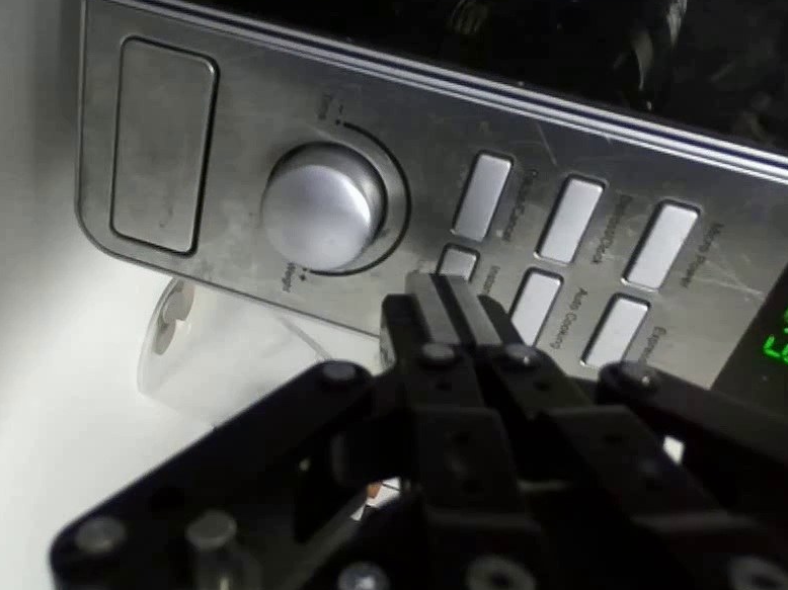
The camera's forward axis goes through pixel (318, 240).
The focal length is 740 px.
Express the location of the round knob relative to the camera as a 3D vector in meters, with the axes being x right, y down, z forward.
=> 0.001, -0.007, 0.180
